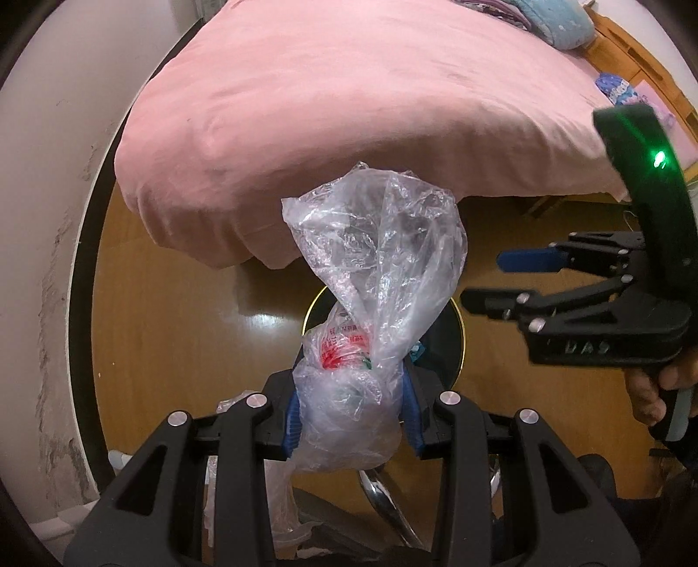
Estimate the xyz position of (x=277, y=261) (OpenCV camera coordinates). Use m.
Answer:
(-0.114, -0.033, 0.404)

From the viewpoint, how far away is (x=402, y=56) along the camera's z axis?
0.341 m

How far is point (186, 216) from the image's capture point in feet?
0.969

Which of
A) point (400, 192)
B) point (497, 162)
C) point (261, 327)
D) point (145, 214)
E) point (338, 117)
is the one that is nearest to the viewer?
point (400, 192)

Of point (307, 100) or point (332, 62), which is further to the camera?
point (332, 62)

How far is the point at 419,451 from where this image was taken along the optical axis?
6.3 centimetres

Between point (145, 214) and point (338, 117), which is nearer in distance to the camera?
point (338, 117)

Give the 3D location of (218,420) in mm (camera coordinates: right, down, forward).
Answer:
(-41, 43, 68)

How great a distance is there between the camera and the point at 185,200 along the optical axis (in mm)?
276

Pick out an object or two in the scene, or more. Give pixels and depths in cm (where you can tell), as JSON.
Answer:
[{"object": "dark bin", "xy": [454, 349], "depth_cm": 39.9}, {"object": "pink bedspread", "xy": [349, 109], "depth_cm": 25.7}, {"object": "crumpled clear plastic bag", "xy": [371, 279]}]

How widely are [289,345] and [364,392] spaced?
53.5 centimetres

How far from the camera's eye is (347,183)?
0.106m

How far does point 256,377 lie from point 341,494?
35.5cm

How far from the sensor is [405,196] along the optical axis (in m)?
0.100

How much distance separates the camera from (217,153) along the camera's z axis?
0.819ft

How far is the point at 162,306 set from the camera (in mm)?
589

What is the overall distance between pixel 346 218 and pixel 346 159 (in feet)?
0.679

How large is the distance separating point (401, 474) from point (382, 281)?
24.87 inches
